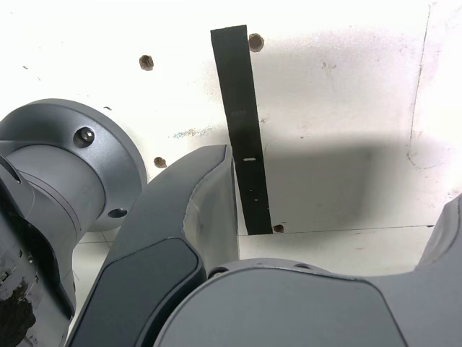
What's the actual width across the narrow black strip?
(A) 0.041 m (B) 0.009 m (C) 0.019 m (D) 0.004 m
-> C
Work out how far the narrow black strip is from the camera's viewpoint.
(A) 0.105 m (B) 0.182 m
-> B
